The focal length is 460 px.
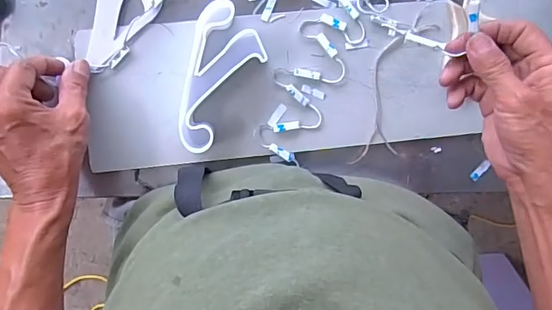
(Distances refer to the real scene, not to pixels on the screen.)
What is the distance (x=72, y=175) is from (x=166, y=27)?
162mm

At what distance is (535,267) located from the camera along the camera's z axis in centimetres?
36.5

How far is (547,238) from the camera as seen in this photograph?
35.1 centimetres

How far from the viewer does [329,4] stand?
0.440 m

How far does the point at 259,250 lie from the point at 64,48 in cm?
29.0

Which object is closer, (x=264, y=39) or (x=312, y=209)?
(x=312, y=209)

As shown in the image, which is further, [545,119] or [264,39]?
[264,39]

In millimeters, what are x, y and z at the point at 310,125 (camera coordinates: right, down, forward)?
(35, -30, 459)

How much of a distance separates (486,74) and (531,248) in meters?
0.141

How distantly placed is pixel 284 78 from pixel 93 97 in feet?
0.607

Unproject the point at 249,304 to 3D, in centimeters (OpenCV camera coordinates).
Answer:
(-1.4, 7.7, 24.3)

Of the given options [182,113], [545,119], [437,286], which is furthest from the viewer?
[182,113]

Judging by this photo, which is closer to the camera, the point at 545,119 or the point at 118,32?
the point at 545,119

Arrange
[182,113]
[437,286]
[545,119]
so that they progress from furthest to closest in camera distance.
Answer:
[182,113], [545,119], [437,286]

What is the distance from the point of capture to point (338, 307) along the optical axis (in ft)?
0.814

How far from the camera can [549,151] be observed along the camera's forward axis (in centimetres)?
33.6

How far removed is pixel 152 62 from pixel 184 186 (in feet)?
0.459

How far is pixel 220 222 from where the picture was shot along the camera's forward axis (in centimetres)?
30.4

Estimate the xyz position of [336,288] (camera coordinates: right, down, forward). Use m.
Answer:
(0.032, 0.071, 0.253)

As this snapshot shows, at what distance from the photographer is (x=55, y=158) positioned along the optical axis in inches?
14.35

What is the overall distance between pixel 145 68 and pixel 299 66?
15.0 cm

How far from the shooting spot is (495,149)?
1.228 ft

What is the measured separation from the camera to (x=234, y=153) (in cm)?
46.0
